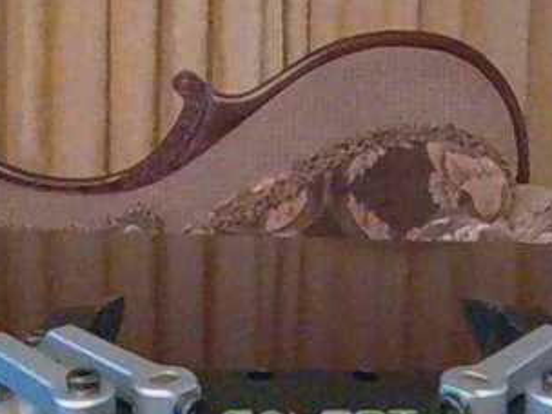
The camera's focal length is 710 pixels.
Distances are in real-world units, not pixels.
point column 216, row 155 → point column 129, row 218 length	0.26 m
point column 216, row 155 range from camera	1.67 m
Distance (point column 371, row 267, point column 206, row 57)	1.75 m
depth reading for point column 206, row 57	2.12 m
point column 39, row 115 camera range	2.16 m
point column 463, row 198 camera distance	1.39 m
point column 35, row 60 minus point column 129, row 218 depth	0.57 m
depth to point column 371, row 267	0.45 m
